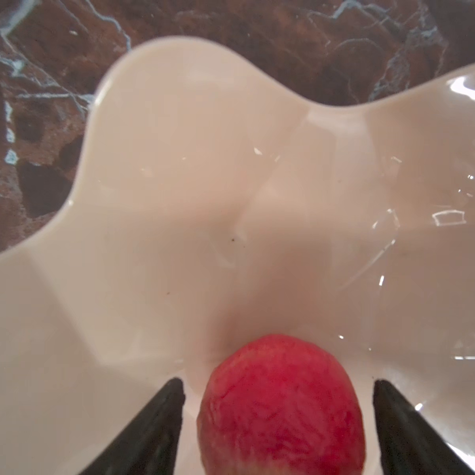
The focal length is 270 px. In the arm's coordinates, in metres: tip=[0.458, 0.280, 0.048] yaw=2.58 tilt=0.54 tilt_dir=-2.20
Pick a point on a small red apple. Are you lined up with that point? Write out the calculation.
Small red apple: at (280, 422)
Where the gripper would land: (271, 392)
Gap right in the image ≈ 0.002 m
Gap up in the image ≈ 0.002 m
Image right, in the arm's axes = (cos(yaw), sin(yaw)) = (cos(2.58), sin(2.58)) = (-0.846, 0.533)
Image up, in the arm's axes = (-sin(yaw), cos(yaw)) = (-0.533, -0.846)
Move = gap right · image right + gap up · image up = 0.002 · (-0.846, 0.533) + 0.002 · (-0.533, -0.846) = (-0.003, -0.001) m
Goal = tip + move = (0.458, 0.280) + (-0.003, -0.001) = (0.455, 0.279) m
Length of the move = √((-0.003)² + (-0.001)²) = 0.003 m
Lined up (within 0.02 m)? 0.003 < 0.02, so yes
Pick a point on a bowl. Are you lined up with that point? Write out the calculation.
Bowl: at (378, 230)
Where the gripper would land: (271, 392)
Gap right in the image ≈ 0.041 m
Gap up in the image ≈ 0.054 m
Image right, in the arm's axes = (cos(yaw), sin(yaw)) = (cos(2.58), sin(2.58)) = (-0.846, 0.533)
Image up, in the arm's axes = (-sin(yaw), cos(yaw)) = (-0.533, -0.846)
Move = gap right · image right + gap up · image up = 0.041 · (-0.846, 0.533) + 0.054 · (-0.533, -0.846) = (-0.063, -0.024) m
Goal = tip + move = (0.458, 0.280) + (-0.063, -0.024) = (0.395, 0.256) m
Length of the move = √((-0.063)² + (-0.024)²) = 0.067 m
Lined up (within 0.02 m)? 0.067 ≥ 0.02, so no
